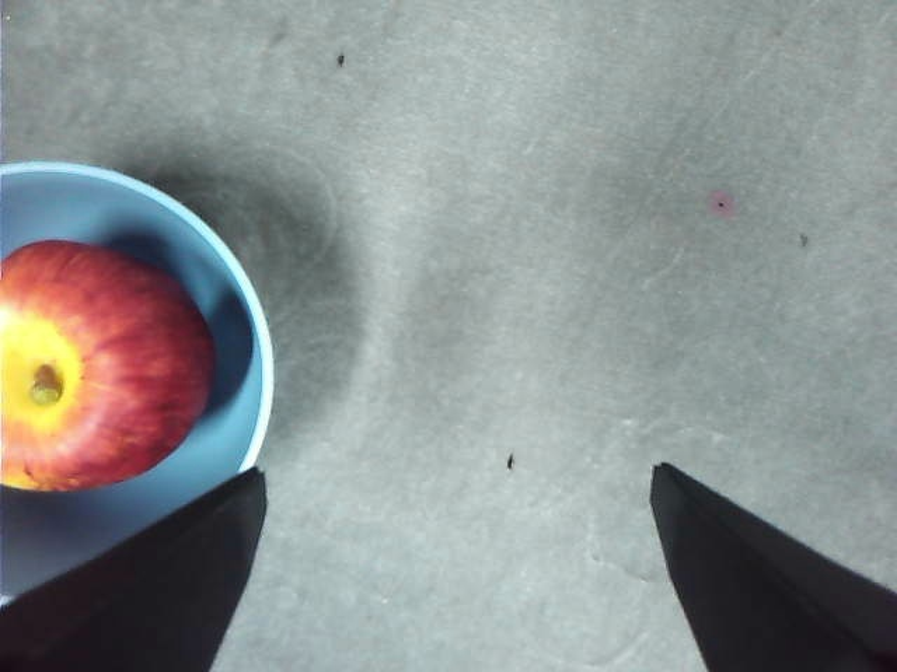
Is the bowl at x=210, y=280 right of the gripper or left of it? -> Left.
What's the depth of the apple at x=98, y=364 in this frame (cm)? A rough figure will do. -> 17 centimeters.
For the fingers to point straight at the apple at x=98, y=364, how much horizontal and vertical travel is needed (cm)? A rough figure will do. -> 10 centimeters to the left, 0 centimeters up.
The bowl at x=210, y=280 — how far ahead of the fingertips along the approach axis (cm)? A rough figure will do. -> 11 centimeters.
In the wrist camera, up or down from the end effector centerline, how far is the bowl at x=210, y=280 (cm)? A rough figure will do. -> 1 centimeter up.
